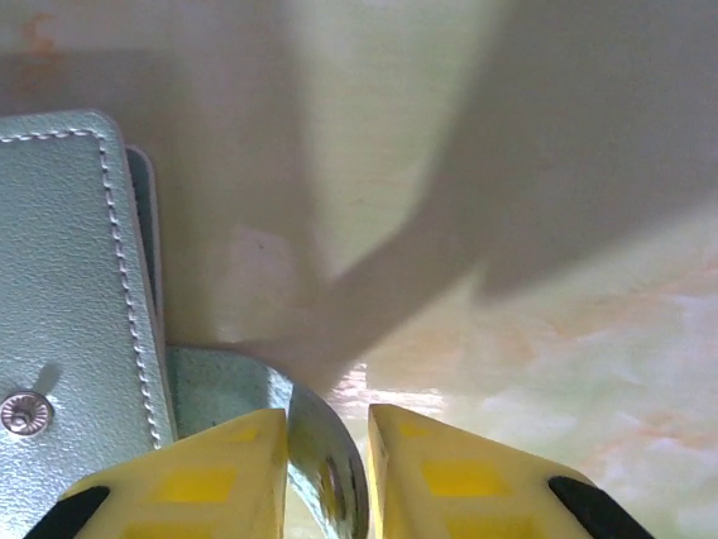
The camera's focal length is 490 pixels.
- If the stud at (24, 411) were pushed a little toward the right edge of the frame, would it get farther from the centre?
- No.
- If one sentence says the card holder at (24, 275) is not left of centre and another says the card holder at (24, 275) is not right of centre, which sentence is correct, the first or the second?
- The second.
